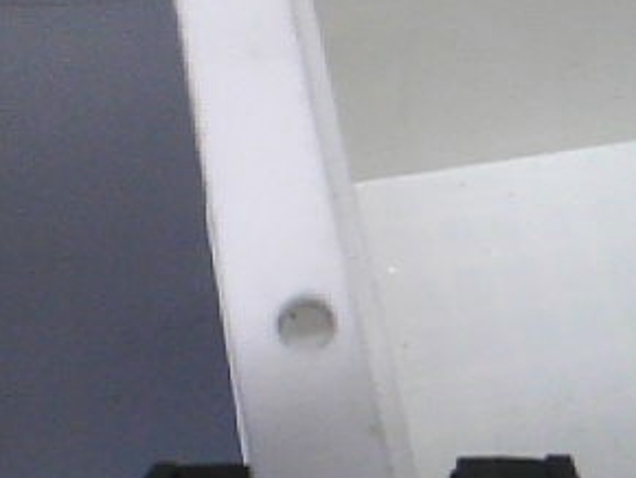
Operator: distance pixel 571,444 and pixel 551,338
Give it in m. Roughly is fine.
Robot: 0.04 metres
Operator: In this picture, how far from the camera is pixel 270,196? Give it in m. Roughly is fine.
Robot: 0.11 metres
Operator: Pixel 246,391 and pixel 571,444: which one is nearer to the camera?
Robot: Pixel 246,391
